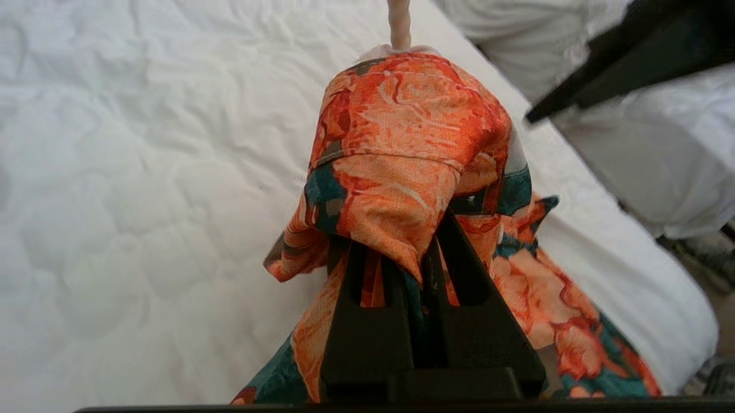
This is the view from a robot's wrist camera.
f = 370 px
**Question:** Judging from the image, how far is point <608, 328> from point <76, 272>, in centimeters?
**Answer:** It comes to 55.3 centimeters.

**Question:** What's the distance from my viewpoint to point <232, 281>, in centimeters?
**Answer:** Point <232, 281> sits about 34.8 centimeters away.

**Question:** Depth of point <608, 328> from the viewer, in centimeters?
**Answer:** It's roughly 43.5 centimeters from the lens.

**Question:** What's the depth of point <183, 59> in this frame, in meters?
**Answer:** Somewhere near 0.441 meters.

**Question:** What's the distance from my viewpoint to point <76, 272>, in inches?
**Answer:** 12.4 inches.

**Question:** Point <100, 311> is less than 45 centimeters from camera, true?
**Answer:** yep

